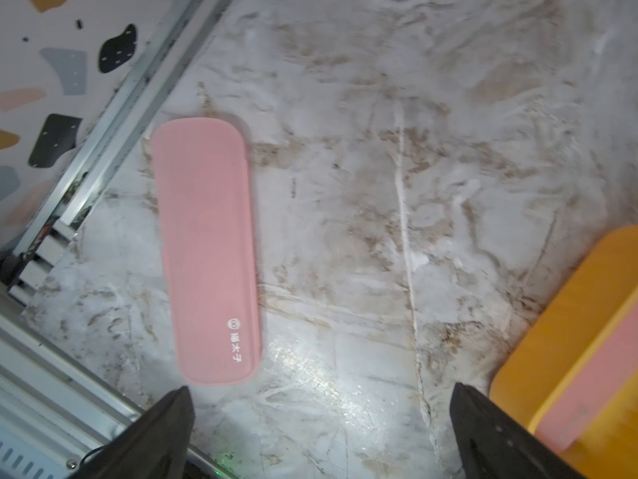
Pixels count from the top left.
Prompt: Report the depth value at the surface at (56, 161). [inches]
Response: ~10.2 in

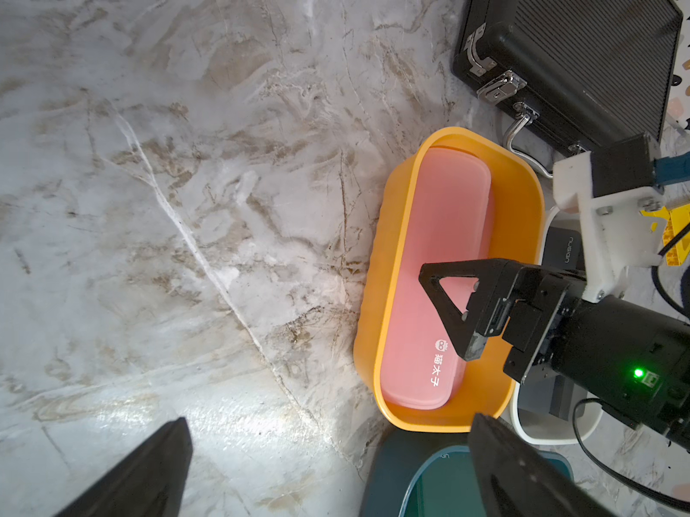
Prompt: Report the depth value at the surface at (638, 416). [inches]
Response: ~6.2 in

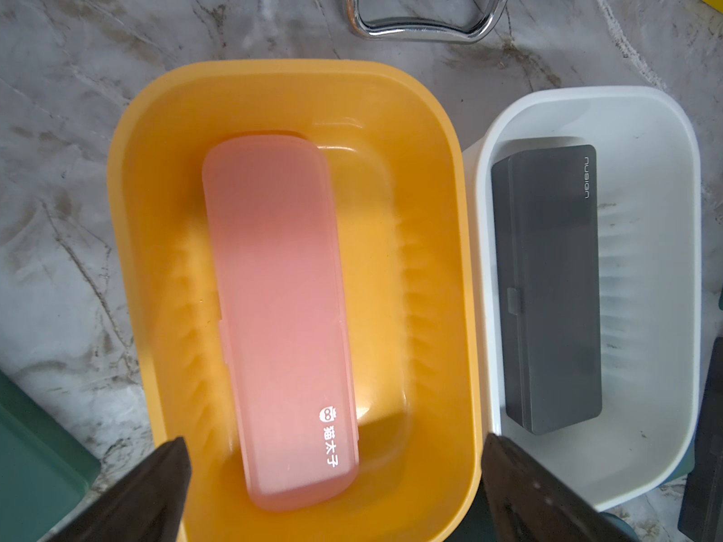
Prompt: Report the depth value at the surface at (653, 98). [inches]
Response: ~7.8 in

